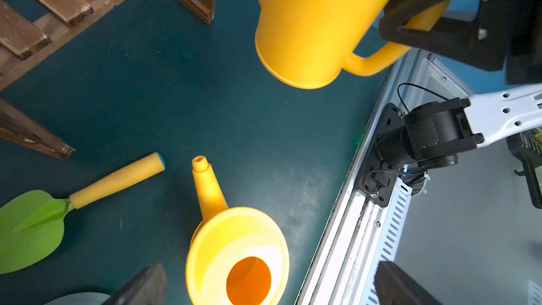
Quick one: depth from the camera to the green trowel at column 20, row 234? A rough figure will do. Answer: That's 22 cm.
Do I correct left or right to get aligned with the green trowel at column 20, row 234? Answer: Left!
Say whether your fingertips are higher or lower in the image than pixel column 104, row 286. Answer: The fingertips are higher in the image.
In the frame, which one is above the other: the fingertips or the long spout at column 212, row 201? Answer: In the frame, the long spout at column 212, row 201 is above the fingertips.
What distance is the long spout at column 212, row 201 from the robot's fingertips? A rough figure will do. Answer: The fingertips are 15 cm from the long spout at column 212, row 201.
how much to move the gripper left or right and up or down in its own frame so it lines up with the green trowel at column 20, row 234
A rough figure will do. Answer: The sideways and vertical offset from the gripper's axis to the green trowel at column 20, row 234 is 25 cm left and 9 cm down.
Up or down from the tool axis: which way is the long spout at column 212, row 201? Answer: For pointing at the long spout at column 212, row 201, the required vertical shift in the gripper frame is down.
